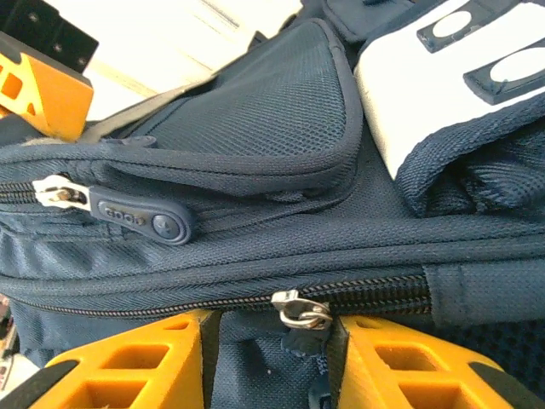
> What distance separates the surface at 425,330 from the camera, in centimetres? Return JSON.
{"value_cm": 8.4}
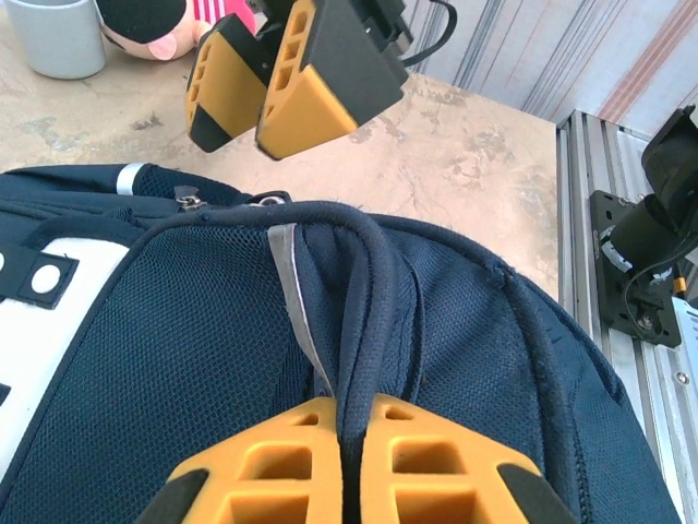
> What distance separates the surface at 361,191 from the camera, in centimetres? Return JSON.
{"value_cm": 42.6}
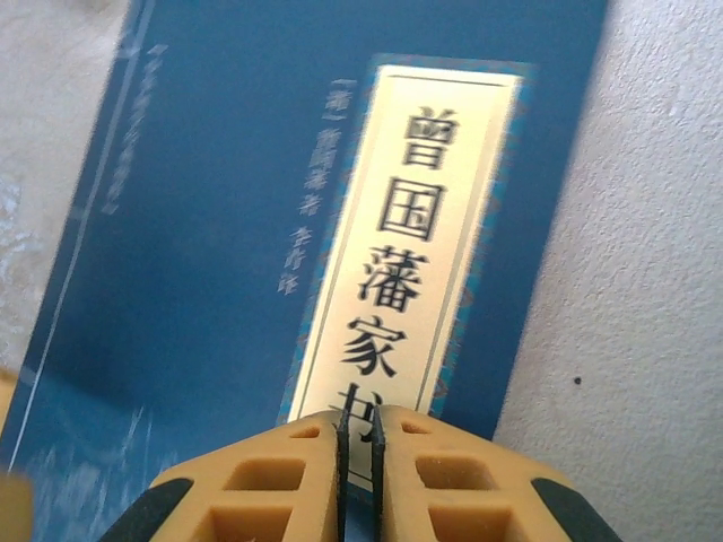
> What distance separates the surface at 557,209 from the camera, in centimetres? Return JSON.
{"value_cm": 9.2}
